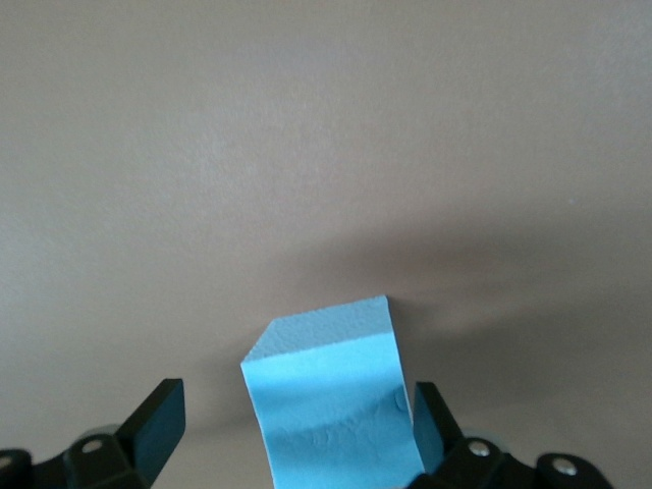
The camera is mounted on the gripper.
The distance separating the blue block seen at (x=322, y=371) from the fingertips is 2 cm.
